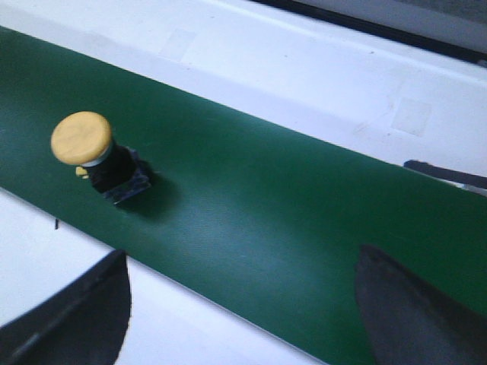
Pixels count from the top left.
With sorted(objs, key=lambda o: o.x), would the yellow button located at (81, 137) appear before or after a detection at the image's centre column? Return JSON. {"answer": "before"}
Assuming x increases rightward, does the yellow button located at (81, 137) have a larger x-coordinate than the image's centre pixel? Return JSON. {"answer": "no"}
